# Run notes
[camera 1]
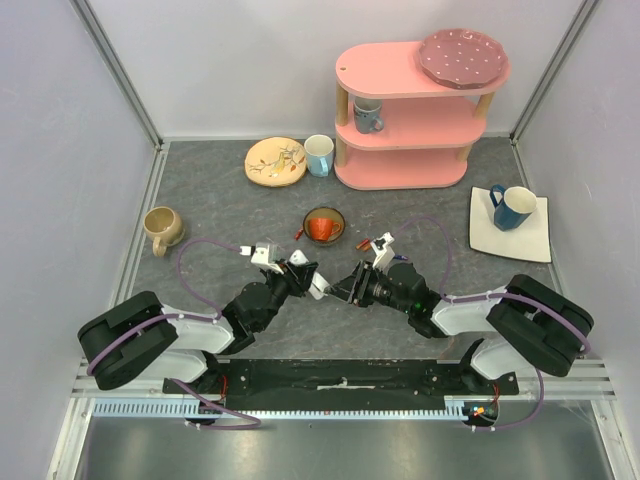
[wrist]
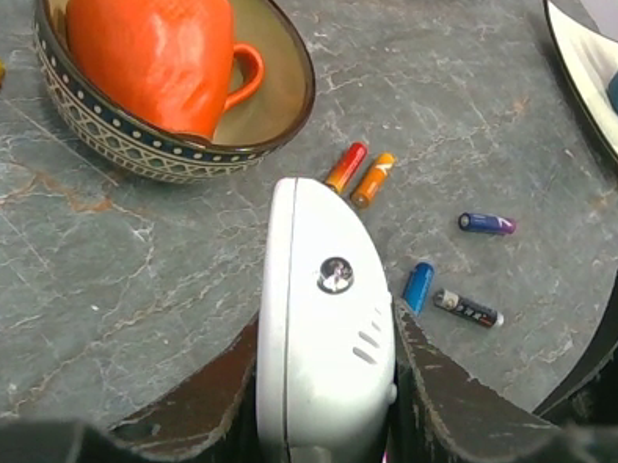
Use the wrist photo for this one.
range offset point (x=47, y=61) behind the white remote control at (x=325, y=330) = 5.2 inches
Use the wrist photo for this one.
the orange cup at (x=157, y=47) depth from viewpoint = 9.0 inches
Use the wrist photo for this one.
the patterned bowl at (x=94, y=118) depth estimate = 8.5 inches
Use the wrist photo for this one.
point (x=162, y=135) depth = 8.4 inches
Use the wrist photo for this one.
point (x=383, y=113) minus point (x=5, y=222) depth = 6.1 inches
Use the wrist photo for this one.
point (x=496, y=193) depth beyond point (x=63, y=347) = 7.5 inches
